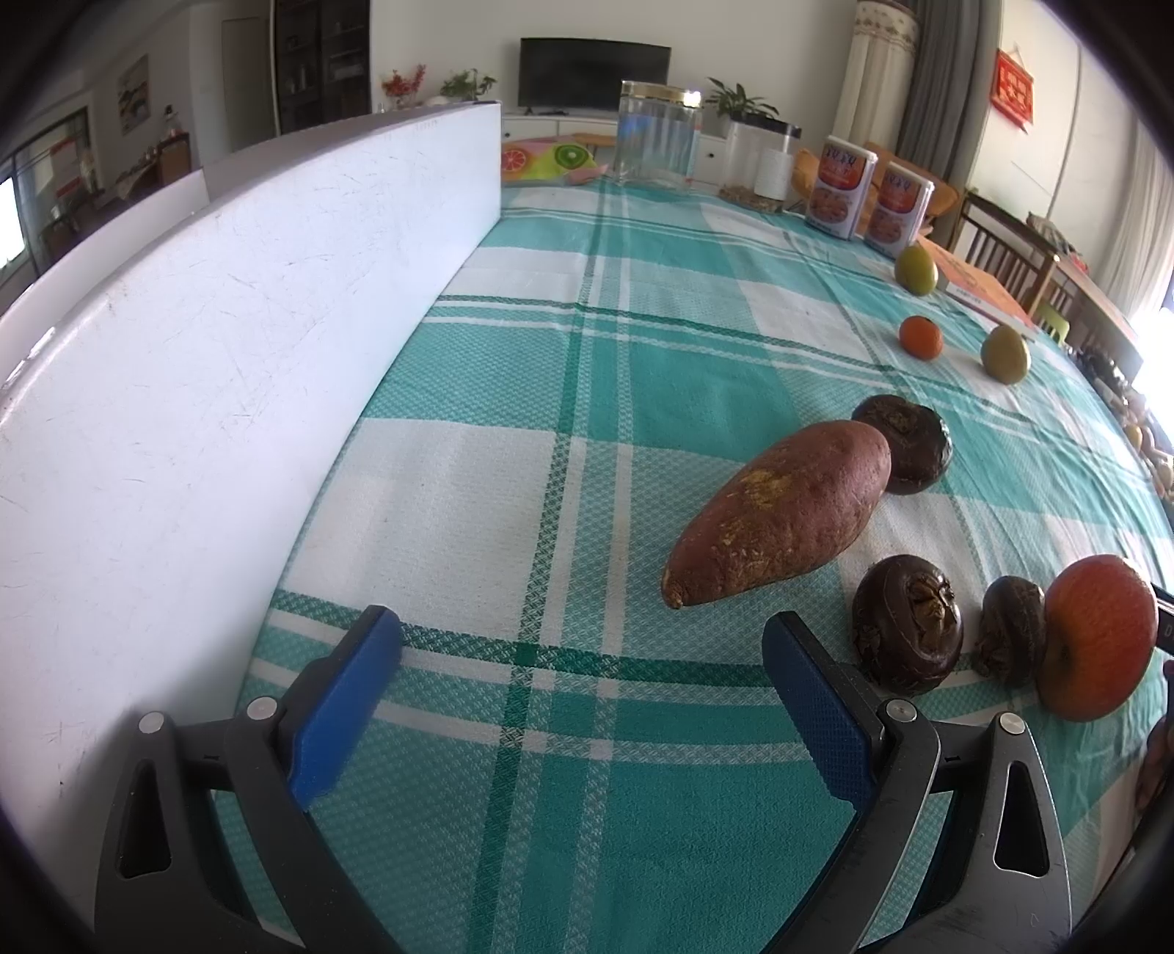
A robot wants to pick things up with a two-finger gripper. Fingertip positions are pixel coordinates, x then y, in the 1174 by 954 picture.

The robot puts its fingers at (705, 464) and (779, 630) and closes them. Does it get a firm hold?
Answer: Yes

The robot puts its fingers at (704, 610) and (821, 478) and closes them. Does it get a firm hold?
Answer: No

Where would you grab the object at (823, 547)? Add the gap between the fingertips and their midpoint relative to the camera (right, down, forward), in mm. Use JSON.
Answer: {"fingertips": [[718, 465], [831, 608]], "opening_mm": 60, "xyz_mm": [60, 15, 132]}

